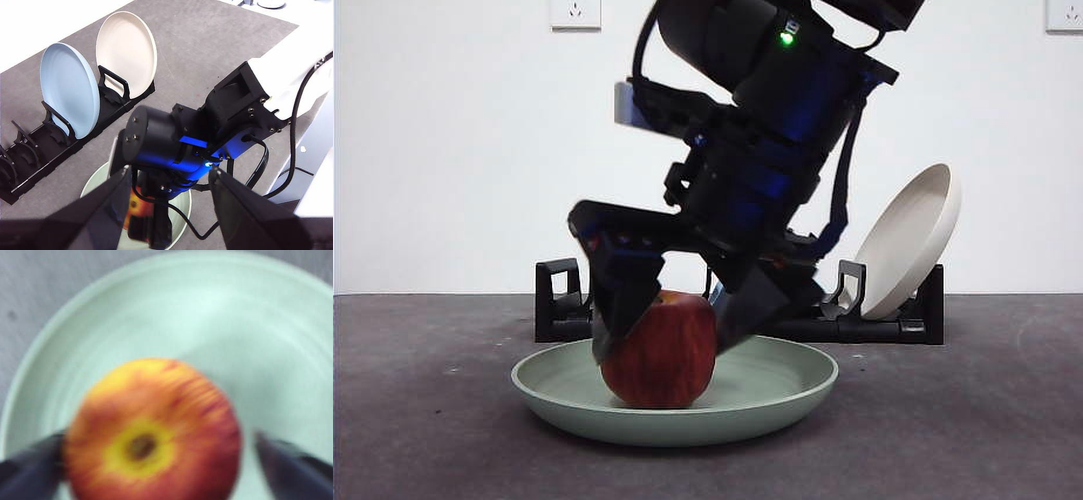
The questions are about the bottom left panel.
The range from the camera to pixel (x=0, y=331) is 0.189 m.
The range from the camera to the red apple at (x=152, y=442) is 0.103 m.
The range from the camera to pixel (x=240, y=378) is 0.169 m.
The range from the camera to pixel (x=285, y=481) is 0.108 m.
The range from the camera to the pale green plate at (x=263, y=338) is 0.169 m.
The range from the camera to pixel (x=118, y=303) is 0.181 m.
